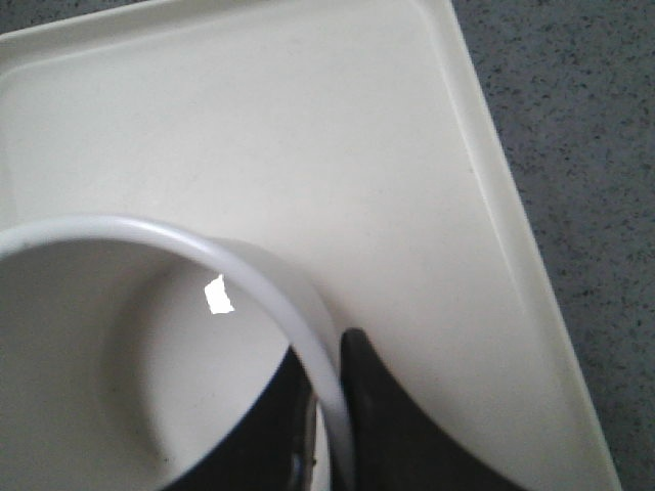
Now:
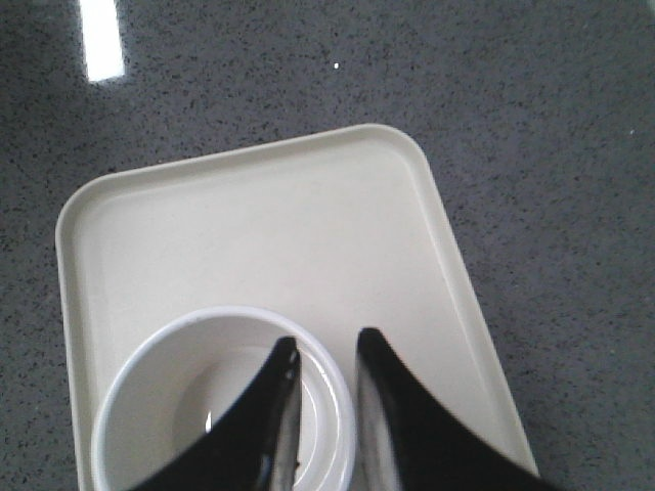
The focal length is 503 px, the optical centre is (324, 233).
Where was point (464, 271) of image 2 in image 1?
[500, 155]
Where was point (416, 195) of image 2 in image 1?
[434, 55]
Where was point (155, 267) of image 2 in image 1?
[76, 160]
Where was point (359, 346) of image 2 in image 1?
on the gripper
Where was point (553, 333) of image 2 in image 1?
[623, 241]
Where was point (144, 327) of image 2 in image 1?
hidden
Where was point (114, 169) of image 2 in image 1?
[21, 30]
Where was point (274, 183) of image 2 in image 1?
[237, 43]
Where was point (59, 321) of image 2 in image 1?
out of view
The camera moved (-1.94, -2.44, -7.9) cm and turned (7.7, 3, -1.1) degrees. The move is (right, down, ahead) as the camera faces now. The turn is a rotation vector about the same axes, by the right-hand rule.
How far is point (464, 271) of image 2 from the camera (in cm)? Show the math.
Same point in image 1: (500, 155)
Lens distortion: small
Corrected for the turn = (500, 155) rotated by (-7.7, -3, 1.1) degrees = (470, 227)
Shift in y = 227 - 271 = -44 px
Pixels from centre = 227 - 233 = -6 px
Depth = (focal length * move down - pixels from centre * move ahead) / shift = (503 * (-2.44) - (-6) * (-7.9)) / (-44) = (-1227.32 - 47.4) / (-44) = -1274.72 / (-44) = 29.0 cm
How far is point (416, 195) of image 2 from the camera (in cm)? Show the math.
Same point in image 1: (434, 55)
Lens distortion: small
Corrected for the turn = (434, 55) rotated by (-7.7, -3, 1.1) degrees = (406, 131)
Shift in y = 131 - 195 = -64 px
Pixels from centre = 131 - 233 = -102 px
Depth = (focal length * move down - pixels from centre * move ahead) / shift = (503 * (-2.44) - (-102) * (-7.9)) / (-64) = (-1227.32 - 805.8) / (-64) = -2033.12 / (-64) = 31.8 cm
